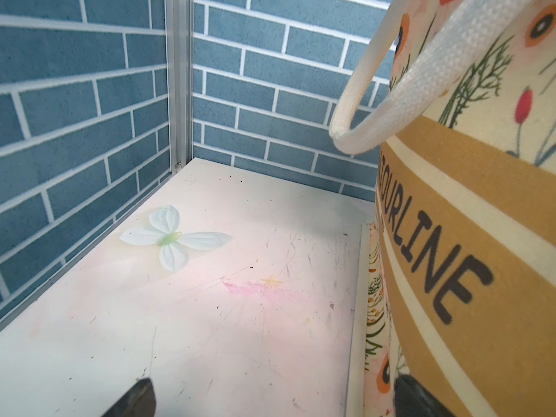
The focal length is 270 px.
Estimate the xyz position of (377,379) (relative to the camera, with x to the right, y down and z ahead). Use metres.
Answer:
(0.070, 0.112, 0.181)

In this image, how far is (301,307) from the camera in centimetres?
25.8

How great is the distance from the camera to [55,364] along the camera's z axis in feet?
0.585

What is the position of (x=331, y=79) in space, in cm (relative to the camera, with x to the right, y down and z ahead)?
(8.9, -19.7, 46.0)

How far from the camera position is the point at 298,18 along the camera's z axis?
430 millimetres

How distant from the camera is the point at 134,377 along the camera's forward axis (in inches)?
7.07

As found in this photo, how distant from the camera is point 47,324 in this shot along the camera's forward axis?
200mm

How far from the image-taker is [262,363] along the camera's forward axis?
8.08 inches

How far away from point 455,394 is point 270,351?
0.156 m

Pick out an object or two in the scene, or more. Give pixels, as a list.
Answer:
- strap handle [410, 73]

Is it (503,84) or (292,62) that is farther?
(292,62)

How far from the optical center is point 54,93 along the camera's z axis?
259mm

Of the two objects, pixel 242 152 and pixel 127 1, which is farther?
pixel 242 152

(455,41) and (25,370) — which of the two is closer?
(455,41)

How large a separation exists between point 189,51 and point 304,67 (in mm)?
188

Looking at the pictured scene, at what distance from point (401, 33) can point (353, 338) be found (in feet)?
0.770

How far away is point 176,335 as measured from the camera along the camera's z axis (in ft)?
0.692

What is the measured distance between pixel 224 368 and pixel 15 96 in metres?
0.267
